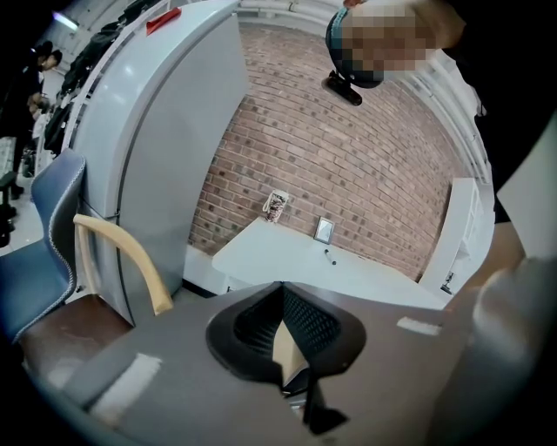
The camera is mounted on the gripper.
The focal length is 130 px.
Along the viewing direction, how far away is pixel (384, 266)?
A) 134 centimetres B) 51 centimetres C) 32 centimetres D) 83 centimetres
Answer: D) 83 centimetres
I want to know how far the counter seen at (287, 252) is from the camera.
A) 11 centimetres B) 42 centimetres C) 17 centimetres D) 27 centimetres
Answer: B) 42 centimetres
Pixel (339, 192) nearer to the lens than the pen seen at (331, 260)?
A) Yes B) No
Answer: B) No
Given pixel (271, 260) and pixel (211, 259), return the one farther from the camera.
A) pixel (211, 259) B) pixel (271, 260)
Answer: A) pixel (211, 259)
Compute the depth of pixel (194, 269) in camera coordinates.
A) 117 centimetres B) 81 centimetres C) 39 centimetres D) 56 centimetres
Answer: B) 81 centimetres
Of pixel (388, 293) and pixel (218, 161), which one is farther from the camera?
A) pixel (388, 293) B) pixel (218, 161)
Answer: B) pixel (218, 161)
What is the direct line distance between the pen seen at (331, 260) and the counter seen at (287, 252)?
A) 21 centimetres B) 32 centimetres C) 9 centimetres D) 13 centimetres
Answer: A) 21 centimetres
